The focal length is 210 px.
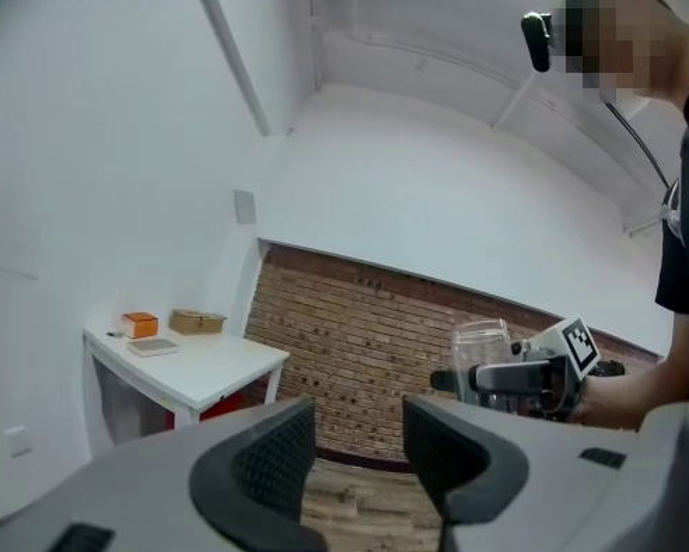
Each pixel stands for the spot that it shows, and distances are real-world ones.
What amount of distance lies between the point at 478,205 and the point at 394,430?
1730 mm

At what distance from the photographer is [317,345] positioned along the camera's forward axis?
135.7cm

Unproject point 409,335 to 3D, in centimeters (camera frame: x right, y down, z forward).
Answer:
(43.7, 39.8, 133.8)

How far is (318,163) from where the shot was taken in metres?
1.470

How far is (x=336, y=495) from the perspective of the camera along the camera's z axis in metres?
0.835

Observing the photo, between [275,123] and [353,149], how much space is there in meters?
0.589

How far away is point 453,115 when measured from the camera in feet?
5.115

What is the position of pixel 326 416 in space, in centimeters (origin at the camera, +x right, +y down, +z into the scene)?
(-13.3, 94.8, 124.8)

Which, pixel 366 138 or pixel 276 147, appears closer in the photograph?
pixel 276 147

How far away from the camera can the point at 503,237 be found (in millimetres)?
1300

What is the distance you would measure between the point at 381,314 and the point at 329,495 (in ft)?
3.825

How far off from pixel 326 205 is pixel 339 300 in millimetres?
642

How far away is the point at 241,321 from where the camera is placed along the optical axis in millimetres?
1362

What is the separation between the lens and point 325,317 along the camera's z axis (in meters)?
1.394

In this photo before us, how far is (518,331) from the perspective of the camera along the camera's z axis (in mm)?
1289

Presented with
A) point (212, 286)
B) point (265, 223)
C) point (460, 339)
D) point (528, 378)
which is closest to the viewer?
point (528, 378)

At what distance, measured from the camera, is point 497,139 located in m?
1.499

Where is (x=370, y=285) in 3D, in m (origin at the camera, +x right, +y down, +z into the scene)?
(0.175, 0.060, 1.426)

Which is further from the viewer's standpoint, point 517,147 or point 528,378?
point 517,147

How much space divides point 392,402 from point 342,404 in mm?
344

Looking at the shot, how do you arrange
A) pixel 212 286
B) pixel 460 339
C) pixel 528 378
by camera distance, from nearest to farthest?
pixel 528 378 < pixel 460 339 < pixel 212 286

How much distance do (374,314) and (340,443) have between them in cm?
94.3
